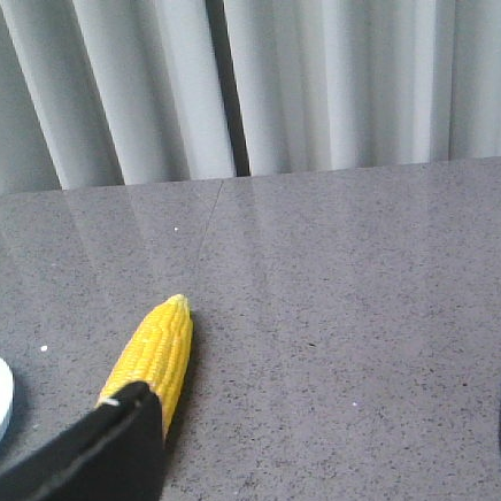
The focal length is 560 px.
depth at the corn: 40.2 cm
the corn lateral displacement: left 12.4 cm
